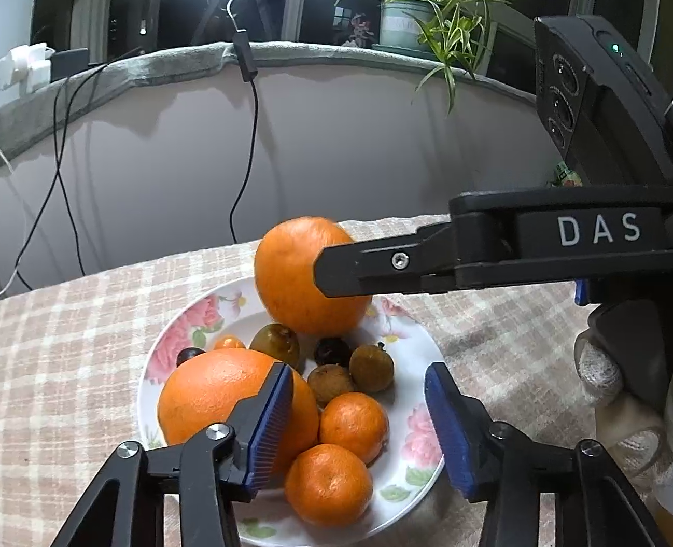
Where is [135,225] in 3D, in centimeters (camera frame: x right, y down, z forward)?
(-29.4, -7.2, 39.4)

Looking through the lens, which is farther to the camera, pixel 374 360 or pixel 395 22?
pixel 395 22

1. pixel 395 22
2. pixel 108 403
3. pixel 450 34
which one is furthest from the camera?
pixel 395 22

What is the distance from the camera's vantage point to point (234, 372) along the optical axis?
12.3cm

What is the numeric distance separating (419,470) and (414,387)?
0.054m

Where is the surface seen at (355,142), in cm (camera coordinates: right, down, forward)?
(2.6, -19.7, 44.9)

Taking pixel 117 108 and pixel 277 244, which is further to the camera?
pixel 117 108

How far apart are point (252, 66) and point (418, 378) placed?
0.352m

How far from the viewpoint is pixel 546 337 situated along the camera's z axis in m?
0.242

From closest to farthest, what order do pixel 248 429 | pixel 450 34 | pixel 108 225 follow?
pixel 248 429 < pixel 450 34 < pixel 108 225

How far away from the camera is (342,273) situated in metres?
0.109

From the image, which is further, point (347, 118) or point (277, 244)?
point (347, 118)

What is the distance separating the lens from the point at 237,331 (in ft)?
0.672

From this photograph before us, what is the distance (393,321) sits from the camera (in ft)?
0.678

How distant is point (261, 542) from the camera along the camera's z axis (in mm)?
95

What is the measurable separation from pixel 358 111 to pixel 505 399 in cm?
40.4

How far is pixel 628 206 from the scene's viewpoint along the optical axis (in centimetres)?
4.5

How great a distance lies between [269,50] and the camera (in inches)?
12.36

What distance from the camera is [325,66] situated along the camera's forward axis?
0.357m

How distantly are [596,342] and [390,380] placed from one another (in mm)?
120

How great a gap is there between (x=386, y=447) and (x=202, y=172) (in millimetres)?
393

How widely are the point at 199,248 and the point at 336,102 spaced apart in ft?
0.960

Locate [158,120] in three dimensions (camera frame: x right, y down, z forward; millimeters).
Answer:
(-226, -193, 322)
